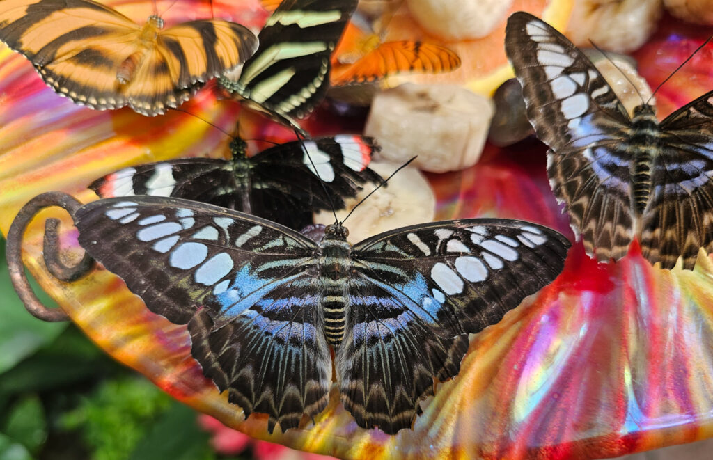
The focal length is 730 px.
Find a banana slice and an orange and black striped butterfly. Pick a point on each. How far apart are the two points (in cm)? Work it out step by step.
Banana slice: at (429, 124), depth ~ 17.2 cm
Orange and black striped butterfly: at (386, 58), depth ~ 17.6 cm
Difference across the image ~ 2.0 cm
Depth difference = 17.6 - 17.2 = 0.4 cm
Total distance = sqrt(difference across the image**2 + depth difference**2) = sqrt(2.0**2 + 0.4**2) = 2.0 cm
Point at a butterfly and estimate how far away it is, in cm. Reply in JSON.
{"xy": [319, 299], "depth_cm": 14.2}
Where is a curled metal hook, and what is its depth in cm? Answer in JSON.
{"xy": [48, 252], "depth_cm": 15.4}
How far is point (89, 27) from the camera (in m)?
0.162
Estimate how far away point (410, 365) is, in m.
0.140
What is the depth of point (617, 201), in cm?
15.6
